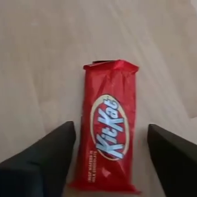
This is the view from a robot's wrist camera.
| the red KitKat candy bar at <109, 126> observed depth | 0.096 metres |
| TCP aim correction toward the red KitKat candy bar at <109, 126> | left by 0.003 metres, then up by 0.008 metres |
